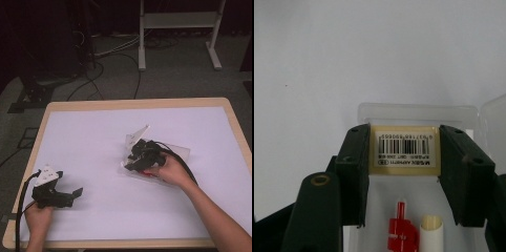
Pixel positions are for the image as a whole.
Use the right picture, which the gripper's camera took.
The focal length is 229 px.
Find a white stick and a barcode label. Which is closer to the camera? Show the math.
White stick: pixel (432, 229), depth: about 11.9 cm
Barcode label: pixel (403, 143), depth: about 9.6 cm
Comparison: 9.6 < 11.9
Answer: barcode label
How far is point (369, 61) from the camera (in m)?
0.171
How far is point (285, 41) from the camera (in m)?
0.177
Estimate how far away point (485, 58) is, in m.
0.173
